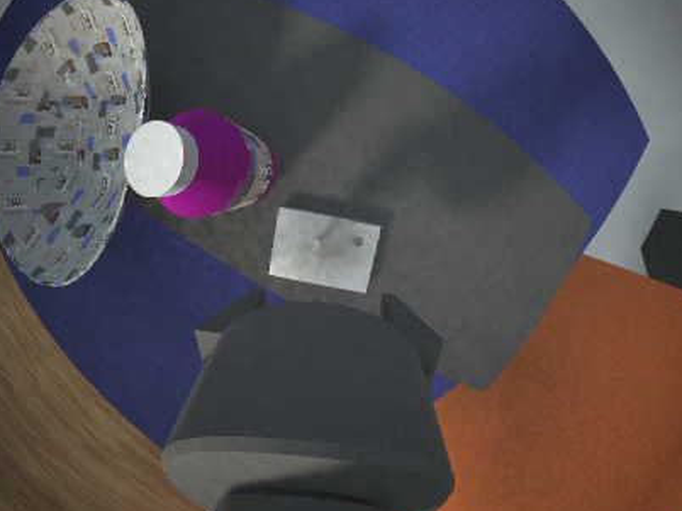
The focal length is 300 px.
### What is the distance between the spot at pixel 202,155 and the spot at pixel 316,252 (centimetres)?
11

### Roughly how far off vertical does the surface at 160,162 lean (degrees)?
90

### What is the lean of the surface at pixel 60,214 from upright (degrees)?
40

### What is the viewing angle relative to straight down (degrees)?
14

